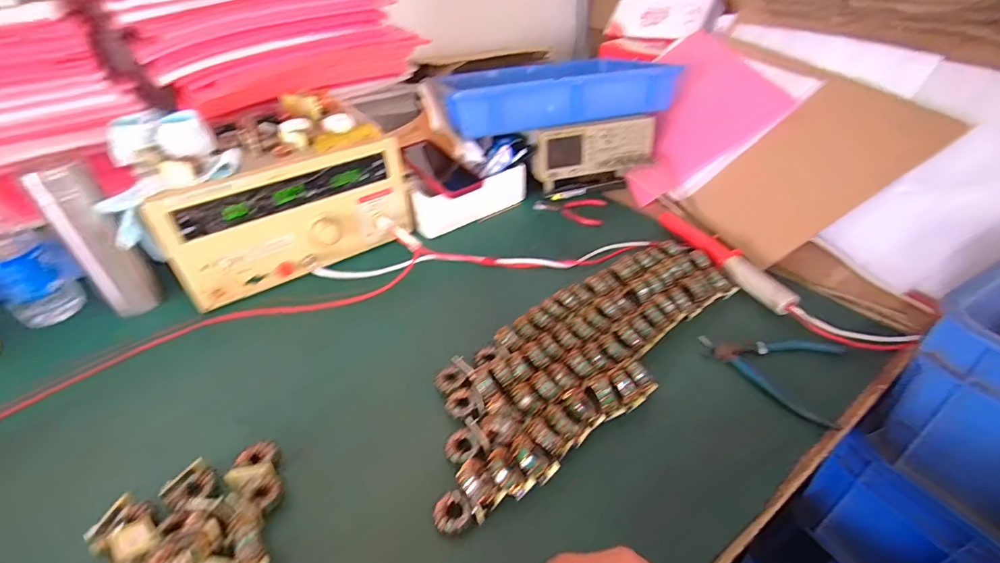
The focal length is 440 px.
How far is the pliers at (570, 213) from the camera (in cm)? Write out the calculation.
Edge pixels: (533, 205), (607, 204)
Actual size across the line of sight ~ 13.4 cm
Apparent size = sqrt((607 - 533)**2 + (205 - 204)**2) = 74 px
Depth = focal length * actual size / apparent size = 440 * 13.4 / 74 = 79.7 cm
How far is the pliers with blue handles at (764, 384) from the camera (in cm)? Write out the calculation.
Edge pixels: (700, 335), (842, 354)
Actual size across the line of sight ~ 16.4 cm
Apparent size = sqrt((842 - 700)**2 + (354 - 335)**2) = 143 px
Depth = focal length * actual size / apparent size = 440 * 16.4 / 143 = 50.5 cm
